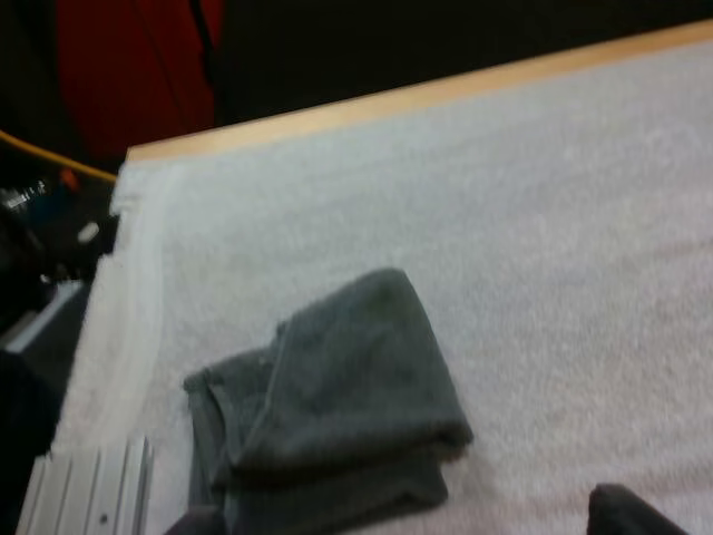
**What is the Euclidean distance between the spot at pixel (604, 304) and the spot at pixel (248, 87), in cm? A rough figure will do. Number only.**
75

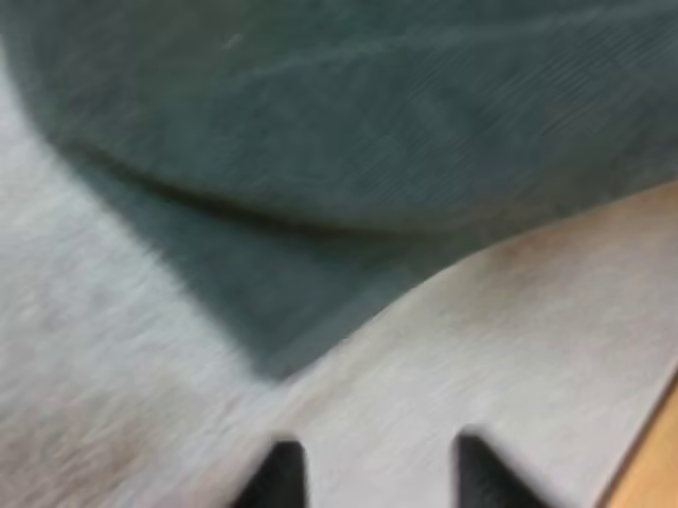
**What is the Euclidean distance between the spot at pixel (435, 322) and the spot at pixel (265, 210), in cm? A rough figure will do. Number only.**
12

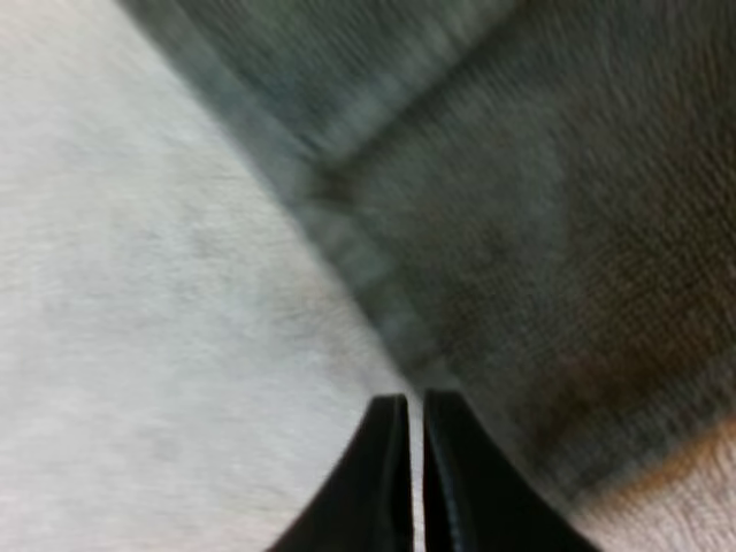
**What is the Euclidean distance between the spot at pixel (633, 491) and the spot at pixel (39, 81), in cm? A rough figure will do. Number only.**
17

